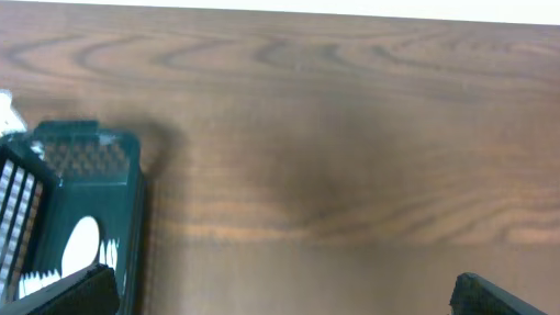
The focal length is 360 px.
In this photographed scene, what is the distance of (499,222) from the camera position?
400 mm

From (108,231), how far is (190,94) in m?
0.192

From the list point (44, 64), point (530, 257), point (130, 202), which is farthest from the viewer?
point (44, 64)

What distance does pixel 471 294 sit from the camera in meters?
0.085

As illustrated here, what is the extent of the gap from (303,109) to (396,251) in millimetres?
204

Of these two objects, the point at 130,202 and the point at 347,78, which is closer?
the point at 130,202

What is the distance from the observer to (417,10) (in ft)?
1.734

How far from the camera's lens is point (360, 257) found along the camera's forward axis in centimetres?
37.3

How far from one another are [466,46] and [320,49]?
22.0cm

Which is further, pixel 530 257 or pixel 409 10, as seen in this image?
pixel 409 10

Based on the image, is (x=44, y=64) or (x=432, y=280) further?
(x=44, y=64)

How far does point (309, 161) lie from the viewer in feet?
1.385

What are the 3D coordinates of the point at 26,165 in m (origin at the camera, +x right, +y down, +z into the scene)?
(-0.242, 0.007, 0.339)

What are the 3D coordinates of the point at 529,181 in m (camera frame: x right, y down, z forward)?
(0.303, 0.029, 0.427)

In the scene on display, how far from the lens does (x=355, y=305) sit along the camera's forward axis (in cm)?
35.0

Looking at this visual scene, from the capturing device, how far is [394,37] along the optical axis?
0.525m

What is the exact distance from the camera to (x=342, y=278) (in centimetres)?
36.2

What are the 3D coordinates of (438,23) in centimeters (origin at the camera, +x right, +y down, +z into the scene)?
(24.2, -20.4, 54.4)

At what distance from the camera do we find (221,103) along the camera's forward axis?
454 millimetres

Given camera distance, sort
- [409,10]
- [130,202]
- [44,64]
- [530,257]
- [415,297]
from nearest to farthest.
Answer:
[130,202] < [415,297] < [530,257] < [44,64] < [409,10]

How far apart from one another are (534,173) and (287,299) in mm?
338

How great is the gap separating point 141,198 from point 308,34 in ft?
1.060

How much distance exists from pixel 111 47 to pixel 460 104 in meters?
0.476
